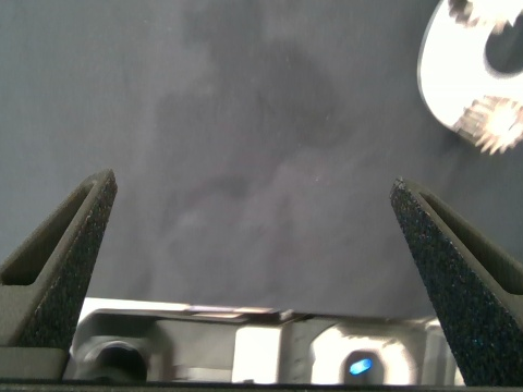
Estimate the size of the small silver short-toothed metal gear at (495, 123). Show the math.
Physical size ≈ 4.4 cm
Edges: (472, 105), (518, 141)
Size in the image = sqrt((518 - 472)^2 + (141 - 105)^2) = 58 px
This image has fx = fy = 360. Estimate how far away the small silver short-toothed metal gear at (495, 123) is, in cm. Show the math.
Distance = focal length * physical size / size in the image = 360 * 4.4 / 58 = 27.3 cm
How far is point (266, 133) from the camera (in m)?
0.313
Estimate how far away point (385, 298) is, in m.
0.400
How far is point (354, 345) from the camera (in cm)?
49.8
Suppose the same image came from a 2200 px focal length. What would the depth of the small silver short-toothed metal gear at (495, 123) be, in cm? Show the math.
Distance = focal length * physical size / size in the image = 2200 * 4.4 / 58 = 166.9 cm
